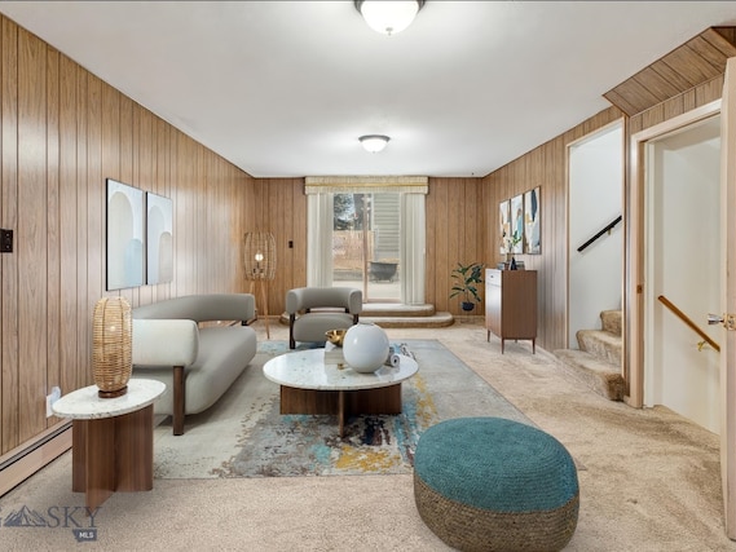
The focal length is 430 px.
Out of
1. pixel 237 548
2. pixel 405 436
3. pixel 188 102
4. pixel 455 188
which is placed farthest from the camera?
pixel 455 188

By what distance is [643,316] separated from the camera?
11.1ft

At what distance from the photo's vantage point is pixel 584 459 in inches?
98.8

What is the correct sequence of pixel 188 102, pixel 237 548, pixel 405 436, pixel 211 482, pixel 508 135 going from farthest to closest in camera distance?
pixel 508 135 > pixel 188 102 > pixel 405 436 > pixel 211 482 > pixel 237 548

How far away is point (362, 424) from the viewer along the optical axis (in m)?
2.94

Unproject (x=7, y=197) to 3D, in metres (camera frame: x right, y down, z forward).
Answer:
(-1.89, -0.41, 2.19)

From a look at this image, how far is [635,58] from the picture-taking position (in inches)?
111

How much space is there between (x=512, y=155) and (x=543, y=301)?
2019mm

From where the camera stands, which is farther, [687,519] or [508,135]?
[508,135]

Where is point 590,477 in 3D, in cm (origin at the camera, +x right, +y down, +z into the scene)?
(118, 108, 231)

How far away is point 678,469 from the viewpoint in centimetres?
240

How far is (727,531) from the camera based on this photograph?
1.85m

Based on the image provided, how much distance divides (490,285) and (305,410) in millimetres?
3457

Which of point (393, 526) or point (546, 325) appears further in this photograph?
point (546, 325)

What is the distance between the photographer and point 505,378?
13.6 ft

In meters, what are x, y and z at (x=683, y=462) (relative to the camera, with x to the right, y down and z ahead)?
(1.80, 1.07, 2.49)

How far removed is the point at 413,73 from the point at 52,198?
248 cm

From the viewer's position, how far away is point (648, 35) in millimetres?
2519

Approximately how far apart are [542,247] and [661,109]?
7.31 ft

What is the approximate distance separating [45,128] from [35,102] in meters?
0.15

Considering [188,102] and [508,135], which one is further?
[508,135]

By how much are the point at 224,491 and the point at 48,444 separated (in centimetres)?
117

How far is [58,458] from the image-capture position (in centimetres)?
250
